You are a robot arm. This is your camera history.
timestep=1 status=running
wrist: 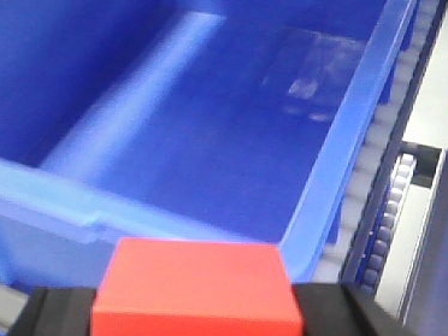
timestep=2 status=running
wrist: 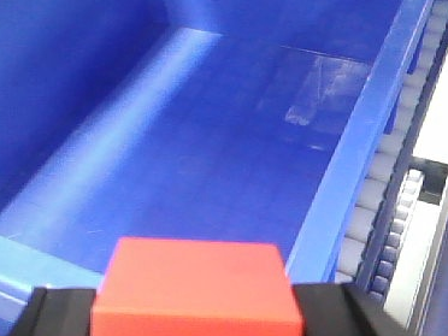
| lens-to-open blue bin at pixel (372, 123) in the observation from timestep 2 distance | 352 mm |
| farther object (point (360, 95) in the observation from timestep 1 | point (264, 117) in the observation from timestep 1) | point (264, 117) in the observation from timestep 1 |
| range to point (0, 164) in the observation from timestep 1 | 353 mm |
